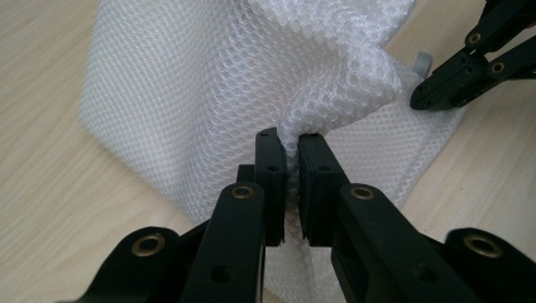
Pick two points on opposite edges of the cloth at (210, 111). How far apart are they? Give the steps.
Real span ≈ 21.9 cm
Edge pixels: (80, 111), (414, 111)
Span in the image = 414 - 80 = 334 px
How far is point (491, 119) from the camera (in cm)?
17.7
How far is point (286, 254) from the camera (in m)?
0.11
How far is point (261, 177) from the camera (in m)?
0.08
